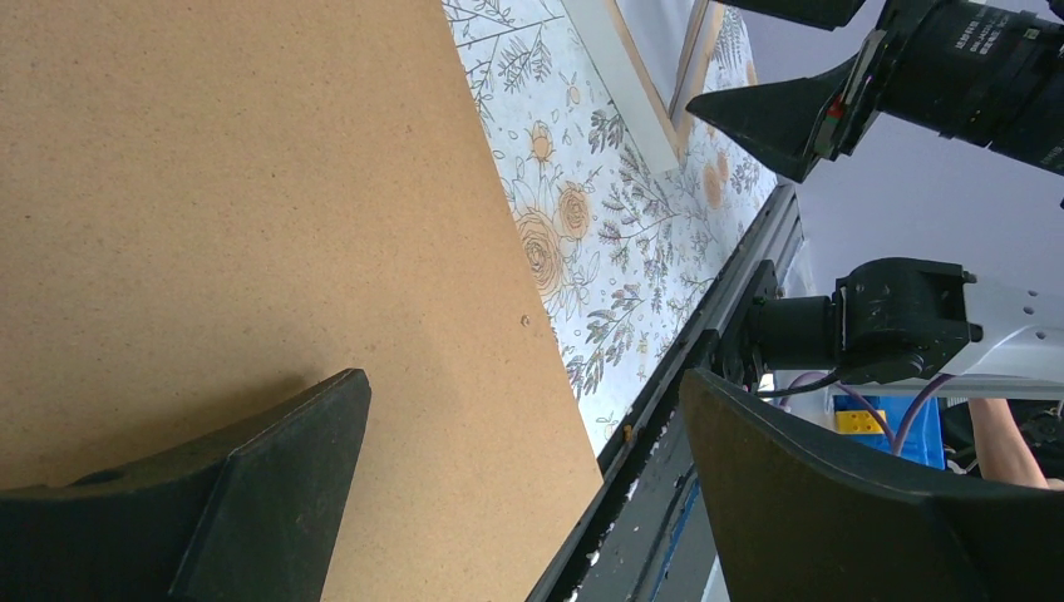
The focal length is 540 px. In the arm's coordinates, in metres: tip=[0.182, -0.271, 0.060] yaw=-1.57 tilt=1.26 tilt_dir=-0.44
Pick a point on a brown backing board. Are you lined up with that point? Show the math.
Brown backing board: at (260, 241)
Where the gripper would land if lowered vertically: (405, 378)
Offset right in the image ≈ -0.052 m
Offset up in the image ≈ 0.035 m
Image right, in the arm's axes = (cos(yaw), sin(yaw)) = (cos(-1.57), sin(-1.57)) = (0.001, -1.000)
Image up, in the arm's axes = (-sin(yaw), cos(yaw)) = (1.000, 0.001)
Move = offset right × image right + offset up × image up = -0.052 × (0.001, -1.000) + 0.035 × (1.000, 0.001) = (0.035, 0.052) m
Goal = tip + move = (0.182, -0.271) + (0.035, 0.052) = (0.217, -0.219) m
Length of the move = √(0.035² + 0.052²) = 0.063 m
Lined up (within 0.02 m)? 0.063 ≥ 0.02, so no
